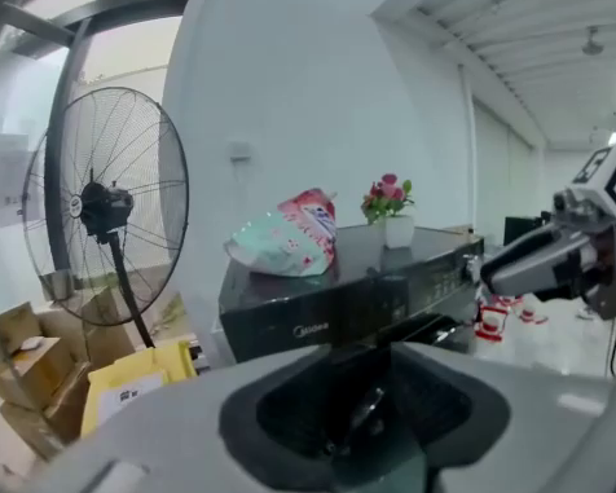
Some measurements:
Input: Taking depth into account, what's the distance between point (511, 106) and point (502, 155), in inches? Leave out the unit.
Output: 32.4
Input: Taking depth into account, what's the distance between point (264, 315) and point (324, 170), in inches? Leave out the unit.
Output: 34.5
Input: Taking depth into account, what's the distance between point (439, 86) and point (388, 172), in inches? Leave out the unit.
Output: 40.9
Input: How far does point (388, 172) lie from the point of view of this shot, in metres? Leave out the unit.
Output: 1.074
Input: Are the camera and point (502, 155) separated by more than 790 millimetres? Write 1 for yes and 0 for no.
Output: 1
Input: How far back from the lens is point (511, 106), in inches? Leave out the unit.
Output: 58.4
